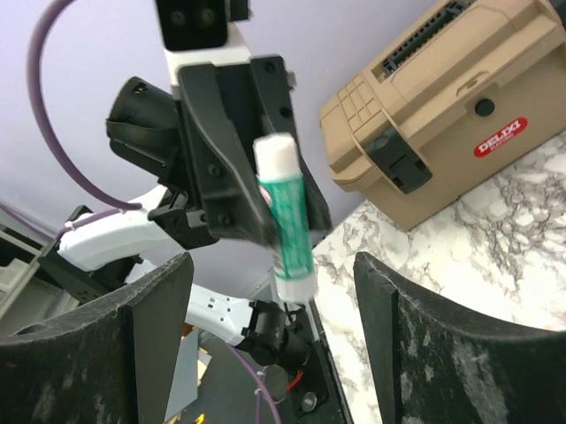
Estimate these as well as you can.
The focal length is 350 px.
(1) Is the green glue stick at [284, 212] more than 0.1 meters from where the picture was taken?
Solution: Yes
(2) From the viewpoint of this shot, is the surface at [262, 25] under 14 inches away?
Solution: No
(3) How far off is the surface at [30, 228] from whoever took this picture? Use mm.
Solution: 702 millimeters
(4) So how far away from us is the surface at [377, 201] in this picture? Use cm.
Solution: 55.7 centimeters
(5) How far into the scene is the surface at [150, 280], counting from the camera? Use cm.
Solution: 10.9 centimeters
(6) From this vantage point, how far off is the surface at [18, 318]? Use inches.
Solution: 90.7 inches
